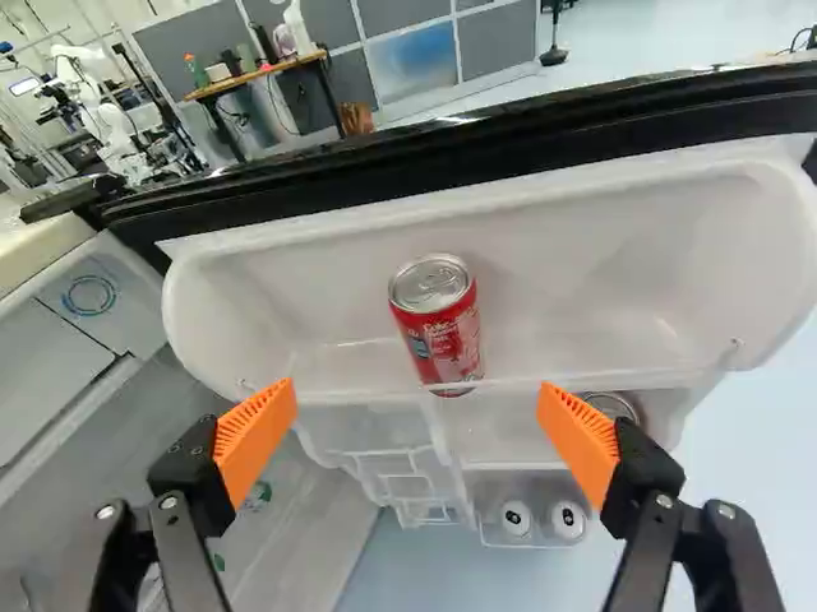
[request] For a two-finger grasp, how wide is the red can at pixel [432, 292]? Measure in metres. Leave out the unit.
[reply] 0.050
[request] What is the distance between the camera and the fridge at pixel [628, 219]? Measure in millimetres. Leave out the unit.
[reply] 191
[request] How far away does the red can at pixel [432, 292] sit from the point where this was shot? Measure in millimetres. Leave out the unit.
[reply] 185
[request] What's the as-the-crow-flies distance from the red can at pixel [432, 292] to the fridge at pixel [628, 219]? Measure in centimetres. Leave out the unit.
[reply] 13.3
